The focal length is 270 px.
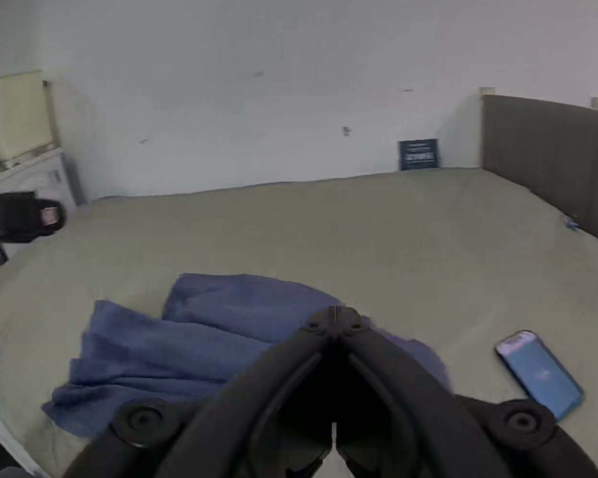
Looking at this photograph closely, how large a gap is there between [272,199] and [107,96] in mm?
1080

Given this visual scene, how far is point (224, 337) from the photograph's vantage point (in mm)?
436

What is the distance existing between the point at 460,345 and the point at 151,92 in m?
1.436

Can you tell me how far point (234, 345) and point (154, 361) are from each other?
0.445 ft

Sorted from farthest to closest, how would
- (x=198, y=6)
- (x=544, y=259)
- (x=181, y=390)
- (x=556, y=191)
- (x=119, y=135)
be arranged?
(x=119, y=135) → (x=198, y=6) → (x=556, y=191) → (x=544, y=259) → (x=181, y=390)

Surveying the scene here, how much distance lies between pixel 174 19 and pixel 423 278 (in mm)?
1362

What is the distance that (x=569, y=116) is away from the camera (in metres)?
0.394

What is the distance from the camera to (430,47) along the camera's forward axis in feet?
2.703

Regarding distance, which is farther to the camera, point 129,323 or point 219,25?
point 219,25

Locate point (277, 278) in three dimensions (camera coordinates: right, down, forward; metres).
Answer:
(-0.045, 0.081, 0.564)

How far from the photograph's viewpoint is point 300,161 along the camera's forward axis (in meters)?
1.138

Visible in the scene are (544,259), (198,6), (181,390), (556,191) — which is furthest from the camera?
(198,6)

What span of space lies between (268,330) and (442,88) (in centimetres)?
109.5

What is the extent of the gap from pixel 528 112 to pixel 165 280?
43.05 inches

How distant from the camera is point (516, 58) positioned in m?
0.758

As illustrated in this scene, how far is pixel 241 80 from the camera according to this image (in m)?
0.995

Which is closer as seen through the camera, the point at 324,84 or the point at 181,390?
the point at 181,390

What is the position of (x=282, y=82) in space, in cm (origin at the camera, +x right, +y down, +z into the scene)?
(-8.4, -62.4, 98.2)

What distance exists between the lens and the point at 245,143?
3.690ft

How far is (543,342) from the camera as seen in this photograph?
282mm

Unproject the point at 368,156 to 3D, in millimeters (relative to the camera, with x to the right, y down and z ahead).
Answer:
(293, -347, 1091)

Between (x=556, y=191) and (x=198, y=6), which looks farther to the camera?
(x=198, y=6)

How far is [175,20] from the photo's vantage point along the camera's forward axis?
87.9cm
